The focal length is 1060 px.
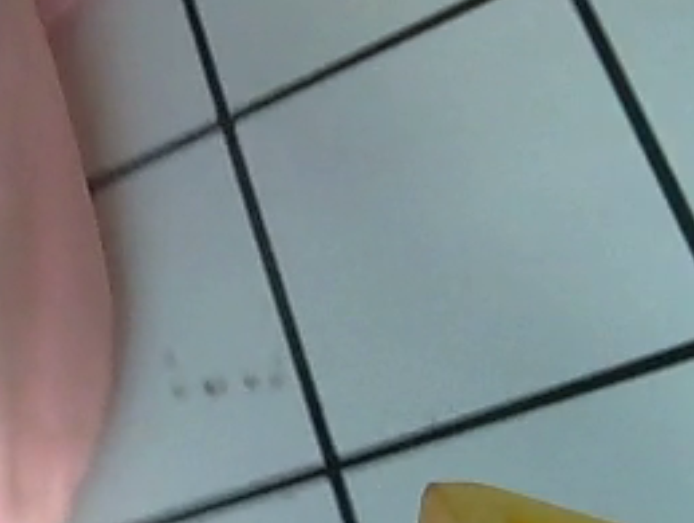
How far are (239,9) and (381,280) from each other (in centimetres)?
9.2

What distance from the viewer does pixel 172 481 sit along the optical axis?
0.958 ft

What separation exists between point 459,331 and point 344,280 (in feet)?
0.11

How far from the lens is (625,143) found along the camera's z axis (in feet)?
0.87

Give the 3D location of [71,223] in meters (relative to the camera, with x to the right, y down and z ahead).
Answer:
(-0.075, -0.010, 0.283)

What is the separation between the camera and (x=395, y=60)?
288 millimetres

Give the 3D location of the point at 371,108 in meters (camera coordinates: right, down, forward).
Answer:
(0.006, -0.041, 0.289)

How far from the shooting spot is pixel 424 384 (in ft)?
0.90

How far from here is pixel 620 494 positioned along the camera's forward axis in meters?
0.26

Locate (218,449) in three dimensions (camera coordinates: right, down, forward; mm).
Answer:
(-35, 50, 289)

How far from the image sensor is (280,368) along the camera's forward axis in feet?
0.94

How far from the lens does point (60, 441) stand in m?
0.28

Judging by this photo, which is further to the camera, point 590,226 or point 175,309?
point 175,309

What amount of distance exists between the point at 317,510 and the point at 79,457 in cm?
6.6

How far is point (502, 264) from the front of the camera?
27.1 cm

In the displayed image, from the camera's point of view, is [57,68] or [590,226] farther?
[57,68]

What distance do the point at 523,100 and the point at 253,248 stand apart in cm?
8.1

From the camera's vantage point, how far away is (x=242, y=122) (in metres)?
0.30

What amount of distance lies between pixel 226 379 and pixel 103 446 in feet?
0.14

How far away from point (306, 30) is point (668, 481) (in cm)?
14.6
